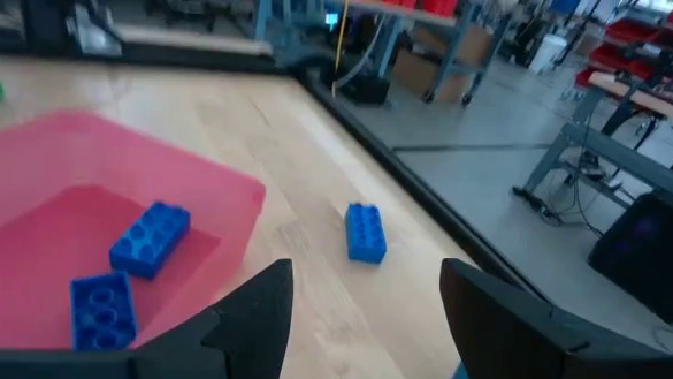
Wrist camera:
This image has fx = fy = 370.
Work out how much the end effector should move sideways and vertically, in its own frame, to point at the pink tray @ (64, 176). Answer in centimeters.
left: 23.5 cm, down: 2.8 cm
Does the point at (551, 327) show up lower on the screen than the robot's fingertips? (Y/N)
Y
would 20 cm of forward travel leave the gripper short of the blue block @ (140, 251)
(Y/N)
N
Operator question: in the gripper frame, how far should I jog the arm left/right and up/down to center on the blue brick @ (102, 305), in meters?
left: 0.148 m, down: 0.076 m
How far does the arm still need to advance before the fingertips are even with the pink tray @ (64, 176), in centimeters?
about 20.5 cm
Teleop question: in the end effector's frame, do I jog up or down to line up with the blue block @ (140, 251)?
down
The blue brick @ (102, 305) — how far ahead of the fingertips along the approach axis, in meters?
about 0.091 m
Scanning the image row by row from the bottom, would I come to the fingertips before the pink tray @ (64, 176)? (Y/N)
Y
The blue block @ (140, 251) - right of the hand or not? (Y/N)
N
